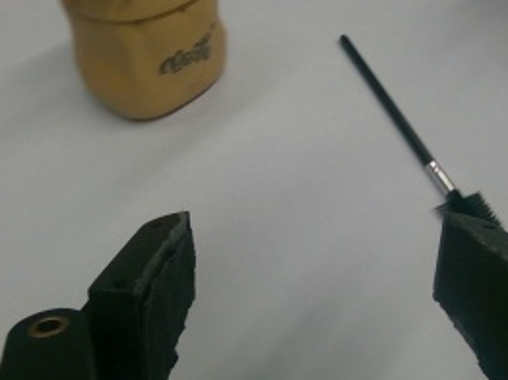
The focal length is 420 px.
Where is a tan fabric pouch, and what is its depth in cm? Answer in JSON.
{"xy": [150, 30], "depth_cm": 19.6}
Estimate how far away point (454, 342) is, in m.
0.177
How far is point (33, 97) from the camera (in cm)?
24.8
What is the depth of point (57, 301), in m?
0.183
